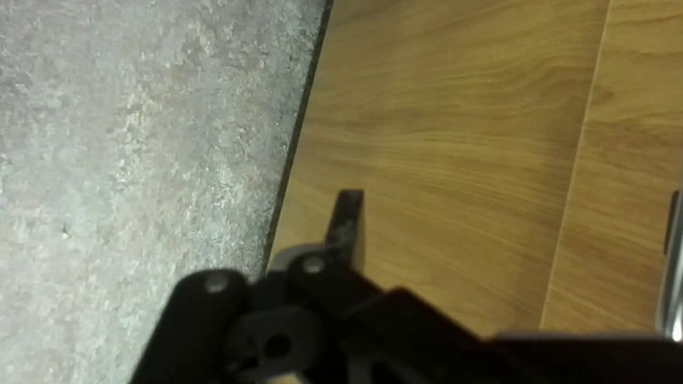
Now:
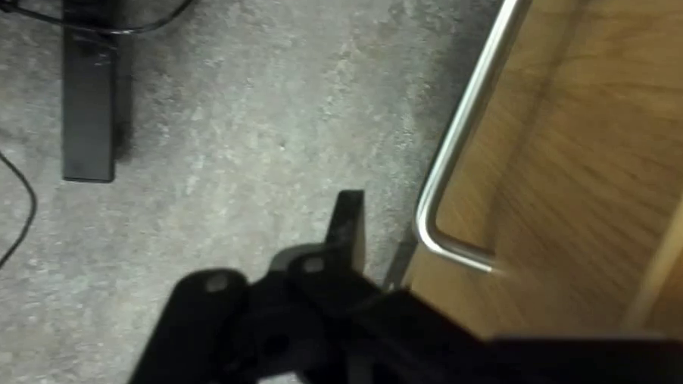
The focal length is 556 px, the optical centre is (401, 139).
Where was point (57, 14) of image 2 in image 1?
out of view
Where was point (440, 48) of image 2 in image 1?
[250, 86]
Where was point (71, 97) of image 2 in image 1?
out of view
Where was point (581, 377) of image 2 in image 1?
on the gripper
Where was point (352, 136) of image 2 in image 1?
[159, 203]
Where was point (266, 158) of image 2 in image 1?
[43, 252]
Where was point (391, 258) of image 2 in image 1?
hidden
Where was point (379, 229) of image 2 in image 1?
hidden
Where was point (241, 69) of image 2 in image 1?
out of view
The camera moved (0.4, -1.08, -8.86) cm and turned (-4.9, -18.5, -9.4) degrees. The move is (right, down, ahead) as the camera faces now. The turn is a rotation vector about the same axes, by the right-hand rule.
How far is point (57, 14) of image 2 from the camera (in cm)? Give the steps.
In image 1: out of view, so can't triangulate
Depth by eye ≈ 80.6 cm
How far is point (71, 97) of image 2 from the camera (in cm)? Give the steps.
In image 1: out of view, so can't triangulate
Depth by eye ≈ 79.1 cm
